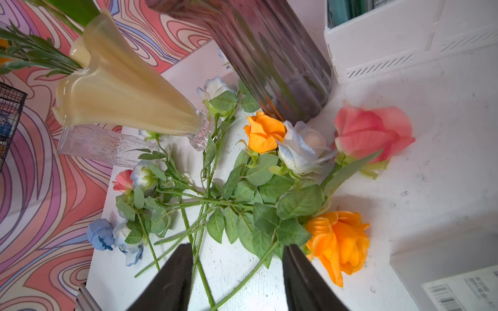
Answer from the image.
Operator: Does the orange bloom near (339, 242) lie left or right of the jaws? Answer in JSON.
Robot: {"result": "right"}
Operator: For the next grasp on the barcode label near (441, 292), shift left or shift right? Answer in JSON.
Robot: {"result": "right"}
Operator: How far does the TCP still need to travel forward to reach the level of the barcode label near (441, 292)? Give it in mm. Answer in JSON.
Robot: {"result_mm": 17}
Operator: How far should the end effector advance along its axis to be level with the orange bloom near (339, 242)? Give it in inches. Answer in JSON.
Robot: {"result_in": 2.0}
